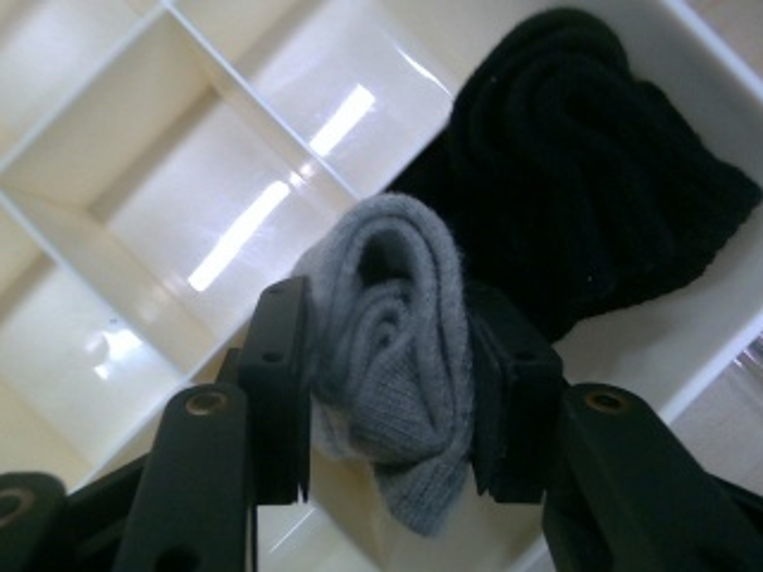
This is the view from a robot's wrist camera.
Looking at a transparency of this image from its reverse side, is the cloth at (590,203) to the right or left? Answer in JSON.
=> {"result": "left"}
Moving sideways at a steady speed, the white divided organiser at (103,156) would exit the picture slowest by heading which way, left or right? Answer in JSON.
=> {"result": "right"}
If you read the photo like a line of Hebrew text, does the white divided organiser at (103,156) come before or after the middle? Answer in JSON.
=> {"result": "after"}
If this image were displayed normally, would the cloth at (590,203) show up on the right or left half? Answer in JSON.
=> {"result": "right"}
